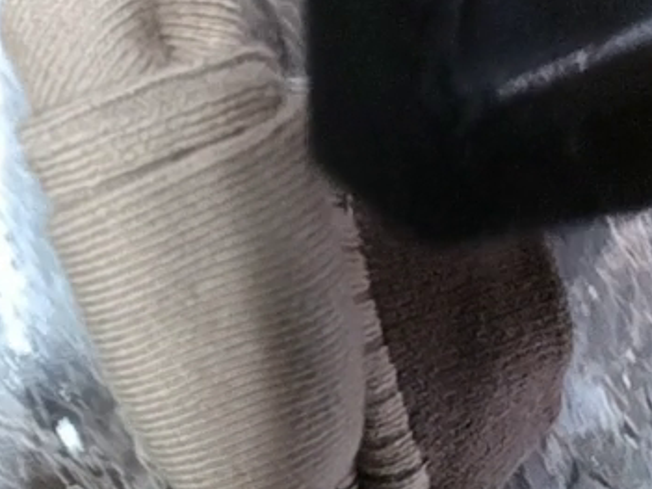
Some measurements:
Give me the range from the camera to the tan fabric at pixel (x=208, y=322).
The tan fabric at pixel (x=208, y=322) sits about 5.9 cm away.
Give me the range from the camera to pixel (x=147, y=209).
Pixel (x=147, y=209) sits about 5.6 cm away.
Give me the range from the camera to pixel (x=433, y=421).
Pixel (x=433, y=421) sits about 8.8 cm away.
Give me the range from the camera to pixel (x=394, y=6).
Pixel (x=394, y=6) sits about 3.9 cm away.
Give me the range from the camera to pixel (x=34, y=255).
Pixel (x=34, y=255) sits about 8.6 cm away.
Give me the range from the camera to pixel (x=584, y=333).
Pixel (x=584, y=333) sits about 10.8 cm away.
